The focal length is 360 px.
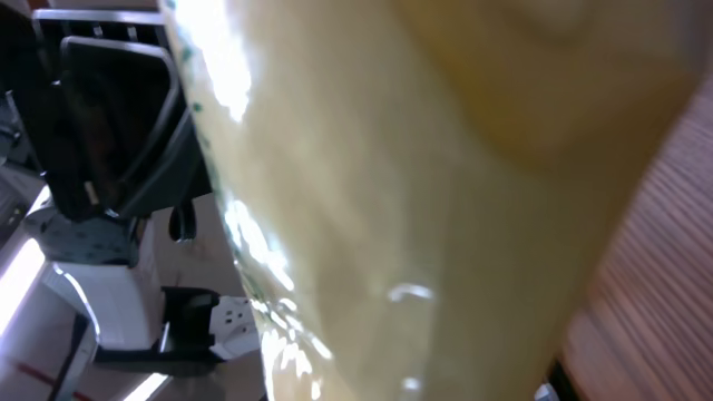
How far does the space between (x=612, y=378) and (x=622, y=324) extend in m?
0.052

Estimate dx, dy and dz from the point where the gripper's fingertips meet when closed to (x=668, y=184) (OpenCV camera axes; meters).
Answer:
(0.176, -0.043, 0.105)

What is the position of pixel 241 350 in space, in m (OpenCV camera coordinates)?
(-0.131, 0.176, 0.421)

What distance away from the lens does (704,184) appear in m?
0.179

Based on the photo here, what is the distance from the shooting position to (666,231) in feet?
0.672

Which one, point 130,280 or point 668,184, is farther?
point 130,280

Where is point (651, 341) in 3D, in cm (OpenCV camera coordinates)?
(19.1, 9.1, 22.9)

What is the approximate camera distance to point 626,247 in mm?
238

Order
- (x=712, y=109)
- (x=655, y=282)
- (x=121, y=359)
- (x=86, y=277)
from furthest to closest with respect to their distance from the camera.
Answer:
(x=121, y=359)
(x=86, y=277)
(x=655, y=282)
(x=712, y=109)

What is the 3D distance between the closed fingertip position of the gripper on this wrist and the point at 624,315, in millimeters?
248

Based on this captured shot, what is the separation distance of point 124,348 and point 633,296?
1.528ft

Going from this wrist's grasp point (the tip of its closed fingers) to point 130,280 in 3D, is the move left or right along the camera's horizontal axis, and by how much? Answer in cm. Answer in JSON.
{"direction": "left", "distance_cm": 18.7}

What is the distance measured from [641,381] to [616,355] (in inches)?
0.83

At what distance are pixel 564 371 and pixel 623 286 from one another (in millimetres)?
140

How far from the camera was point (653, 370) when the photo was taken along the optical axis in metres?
0.231

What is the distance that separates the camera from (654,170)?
0.680 feet

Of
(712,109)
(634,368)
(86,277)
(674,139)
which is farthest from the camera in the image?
(86,277)

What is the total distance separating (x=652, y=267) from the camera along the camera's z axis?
21.9cm

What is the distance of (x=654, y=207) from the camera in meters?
0.211

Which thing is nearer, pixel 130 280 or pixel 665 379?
pixel 665 379

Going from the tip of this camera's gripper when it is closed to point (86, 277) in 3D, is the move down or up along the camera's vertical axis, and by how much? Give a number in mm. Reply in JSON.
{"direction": "down", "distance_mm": 27}

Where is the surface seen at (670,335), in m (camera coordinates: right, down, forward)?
(0.190, 0.081, 0.214)

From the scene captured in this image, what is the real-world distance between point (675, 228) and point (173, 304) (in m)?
0.471

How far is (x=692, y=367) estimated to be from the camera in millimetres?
203

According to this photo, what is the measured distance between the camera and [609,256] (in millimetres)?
255

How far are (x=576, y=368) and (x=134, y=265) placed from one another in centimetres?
39.1

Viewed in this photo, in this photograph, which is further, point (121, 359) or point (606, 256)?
point (121, 359)
